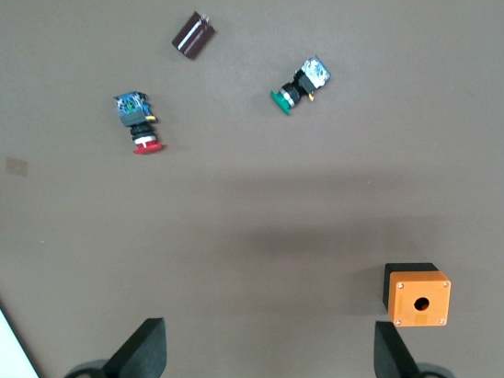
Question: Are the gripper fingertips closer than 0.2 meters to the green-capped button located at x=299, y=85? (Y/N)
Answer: N

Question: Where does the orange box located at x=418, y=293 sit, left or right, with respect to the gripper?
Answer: Right

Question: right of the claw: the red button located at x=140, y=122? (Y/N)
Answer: N

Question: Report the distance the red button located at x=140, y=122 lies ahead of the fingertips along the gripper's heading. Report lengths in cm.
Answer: 32.4 centimeters

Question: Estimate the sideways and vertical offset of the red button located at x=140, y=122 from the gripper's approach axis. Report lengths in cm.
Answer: 19.4 centimeters left and 12.3 centimeters up

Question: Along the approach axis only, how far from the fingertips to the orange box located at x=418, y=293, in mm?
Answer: 324 millimeters

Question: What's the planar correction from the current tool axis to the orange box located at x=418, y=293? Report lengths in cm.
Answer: 18.5 centimeters right and 11.4 centimeters down

